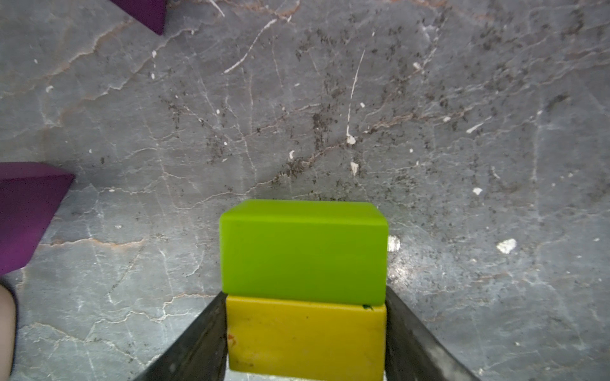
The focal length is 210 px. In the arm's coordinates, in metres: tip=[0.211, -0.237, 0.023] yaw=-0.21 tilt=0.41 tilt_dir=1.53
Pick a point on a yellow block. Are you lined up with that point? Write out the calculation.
Yellow block: pixel (289, 337)
Spot straight below the gripper: (304, 302)
Gap right in the image: about -0.004 m
Gap up in the image: about 0.000 m
Image right, in the arm's axes = (cos(yaw), sin(yaw)) = (cos(-0.21), sin(-0.21)) = (0.978, -0.208)
Image up, in the arm's axes = (-sin(yaw), cos(yaw)) = (0.208, 0.978)
Move = gap right * image right + gap up * image up = -0.004 * (0.978, -0.208) + 0.000 * (0.208, 0.978) = (-0.004, 0.001) m
Target = tip + move = (0.211, -0.237) + (-0.004, 0.001) = (0.207, -0.236) m
Distance to move = sqrt((-0.004)^2 + 0.001^2) = 0.004 m
Lined up (within 0.02 m)? 0.004 < 0.02, so yes
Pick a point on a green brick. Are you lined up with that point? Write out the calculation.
Green brick: pixel (301, 250)
Spot straight below the gripper: (304, 302)
Gap right in the image: about 0.001 m
Gap up in the image: about 0.031 m
Image right, in the arm's axes = (cos(yaw), sin(yaw)) = (cos(-0.21), sin(-0.21)) = (0.978, -0.208)
Image up, in the arm's axes = (-sin(yaw), cos(yaw)) = (0.208, 0.978)
Move = gap right * image right + gap up * image up = 0.001 * (0.978, -0.208) + 0.031 * (0.208, 0.978) = (0.007, 0.030) m
Target = tip + move = (0.211, -0.237) + (0.007, 0.030) = (0.218, -0.207) m
Distance to move = sqrt(0.007^2 + 0.030^2) = 0.031 m
Lined up (within 0.02 m)? 0.031 >= 0.02, so no
